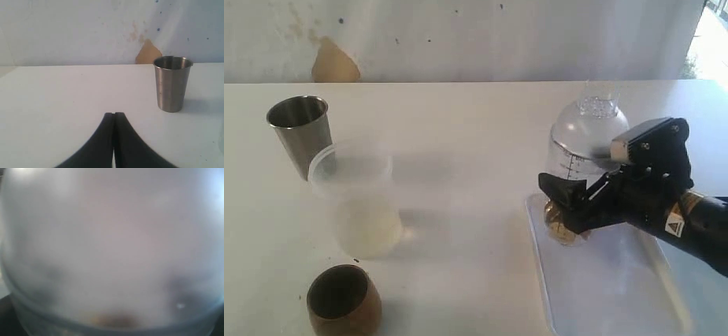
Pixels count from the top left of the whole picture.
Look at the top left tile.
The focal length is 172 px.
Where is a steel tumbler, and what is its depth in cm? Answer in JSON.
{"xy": [172, 84], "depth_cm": 38.9}
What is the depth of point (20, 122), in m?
0.44
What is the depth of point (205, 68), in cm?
64.9
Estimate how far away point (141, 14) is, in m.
0.67
